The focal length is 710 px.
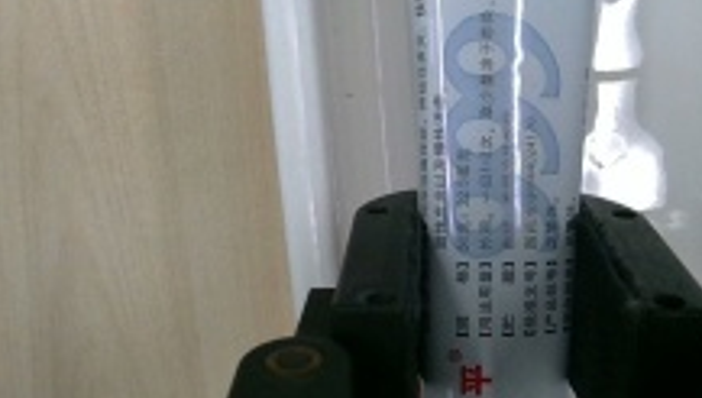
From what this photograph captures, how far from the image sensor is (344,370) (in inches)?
2.72

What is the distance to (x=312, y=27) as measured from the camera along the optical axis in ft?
0.756

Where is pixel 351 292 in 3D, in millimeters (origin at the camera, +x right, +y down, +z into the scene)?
(0, 10, 78)

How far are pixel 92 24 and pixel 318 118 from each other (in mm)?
76

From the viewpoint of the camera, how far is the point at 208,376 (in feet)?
0.815

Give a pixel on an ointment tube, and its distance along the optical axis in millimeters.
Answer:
[493, 131], 85 millimeters

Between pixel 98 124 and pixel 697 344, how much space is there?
20.5cm

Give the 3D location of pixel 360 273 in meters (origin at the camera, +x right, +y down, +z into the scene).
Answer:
(0.001, 0.009, 0.082)

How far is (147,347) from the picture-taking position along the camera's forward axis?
0.247 metres

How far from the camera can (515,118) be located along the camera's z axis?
3.30 inches

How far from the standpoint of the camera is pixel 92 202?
23.9cm

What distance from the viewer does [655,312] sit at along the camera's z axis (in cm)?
7.0

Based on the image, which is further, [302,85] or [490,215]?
[302,85]

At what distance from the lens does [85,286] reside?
24.4 cm

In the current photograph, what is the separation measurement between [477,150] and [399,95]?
150 millimetres

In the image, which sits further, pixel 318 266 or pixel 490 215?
pixel 318 266

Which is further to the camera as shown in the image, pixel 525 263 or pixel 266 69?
pixel 266 69

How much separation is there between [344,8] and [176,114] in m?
0.064
